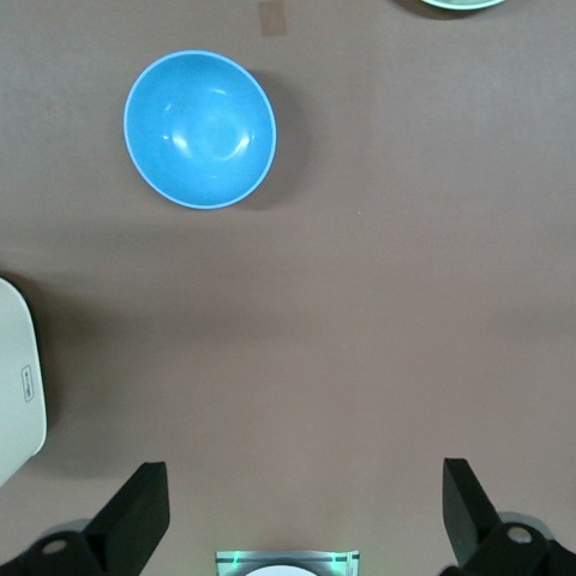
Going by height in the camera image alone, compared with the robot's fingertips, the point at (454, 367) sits higher.
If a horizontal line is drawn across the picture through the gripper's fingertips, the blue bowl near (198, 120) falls above it.
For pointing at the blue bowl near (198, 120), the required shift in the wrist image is up.
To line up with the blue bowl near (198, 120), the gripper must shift left.
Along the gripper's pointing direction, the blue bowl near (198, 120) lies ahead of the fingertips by 301 mm.
